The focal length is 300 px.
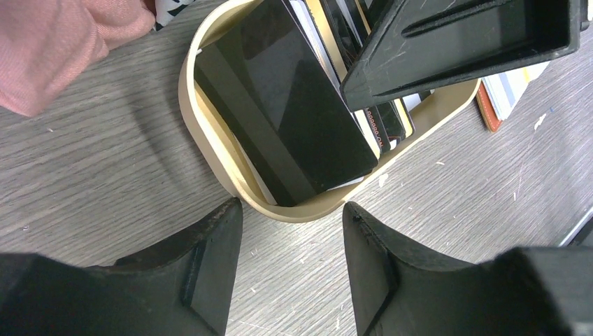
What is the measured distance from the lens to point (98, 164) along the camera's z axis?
0.450ft

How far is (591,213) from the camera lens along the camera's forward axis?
401 mm

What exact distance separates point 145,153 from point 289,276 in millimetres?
109

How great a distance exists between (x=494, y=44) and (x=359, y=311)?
113 mm

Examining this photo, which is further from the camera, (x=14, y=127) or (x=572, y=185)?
(x=572, y=185)

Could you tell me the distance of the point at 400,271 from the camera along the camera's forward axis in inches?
2.59

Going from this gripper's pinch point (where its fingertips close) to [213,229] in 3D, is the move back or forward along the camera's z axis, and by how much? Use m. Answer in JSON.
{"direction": "back", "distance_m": 0.049}

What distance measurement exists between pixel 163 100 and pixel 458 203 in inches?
9.69

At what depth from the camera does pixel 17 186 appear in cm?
12.4

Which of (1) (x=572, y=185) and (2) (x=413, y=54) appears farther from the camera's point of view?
(1) (x=572, y=185)

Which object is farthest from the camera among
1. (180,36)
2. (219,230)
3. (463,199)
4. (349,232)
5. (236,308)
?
(463,199)

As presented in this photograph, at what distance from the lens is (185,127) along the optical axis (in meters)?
0.154

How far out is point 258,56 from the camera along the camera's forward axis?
132 millimetres

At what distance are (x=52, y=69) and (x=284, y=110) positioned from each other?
0.091 meters

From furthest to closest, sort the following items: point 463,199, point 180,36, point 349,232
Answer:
1. point 463,199
2. point 180,36
3. point 349,232

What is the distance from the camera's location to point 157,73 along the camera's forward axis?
147mm

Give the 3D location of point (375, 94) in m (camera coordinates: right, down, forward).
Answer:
(0.034, -0.032, 0.128)

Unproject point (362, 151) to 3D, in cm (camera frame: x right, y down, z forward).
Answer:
(3.0, -0.8, 13.7)

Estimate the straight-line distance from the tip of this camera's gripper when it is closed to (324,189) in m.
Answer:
0.019

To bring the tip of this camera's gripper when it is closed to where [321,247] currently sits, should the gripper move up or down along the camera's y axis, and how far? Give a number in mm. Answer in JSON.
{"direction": "down", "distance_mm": 33}

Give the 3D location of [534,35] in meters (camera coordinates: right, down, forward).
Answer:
(0.088, -0.050, 0.110)

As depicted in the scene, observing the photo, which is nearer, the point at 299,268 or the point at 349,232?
the point at 349,232

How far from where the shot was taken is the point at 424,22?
115mm

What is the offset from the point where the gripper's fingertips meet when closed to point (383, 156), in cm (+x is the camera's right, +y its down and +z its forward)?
(5.0, -2.5, 1.5)

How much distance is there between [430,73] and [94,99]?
5.78 inches

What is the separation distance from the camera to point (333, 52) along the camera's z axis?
136 mm

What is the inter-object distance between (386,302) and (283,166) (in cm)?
8.7
